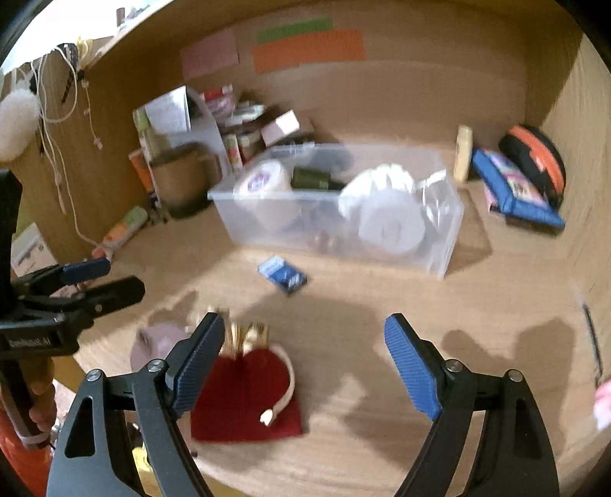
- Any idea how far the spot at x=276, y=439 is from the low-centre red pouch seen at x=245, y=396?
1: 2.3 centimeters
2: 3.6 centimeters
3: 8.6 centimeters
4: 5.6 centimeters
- 2: 3.6 centimeters
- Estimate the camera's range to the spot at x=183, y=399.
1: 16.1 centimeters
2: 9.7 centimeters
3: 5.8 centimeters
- 3: 5.8 centimeters
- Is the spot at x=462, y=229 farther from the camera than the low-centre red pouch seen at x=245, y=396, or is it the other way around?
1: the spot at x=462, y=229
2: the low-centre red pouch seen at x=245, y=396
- 1: the spot at x=462, y=229
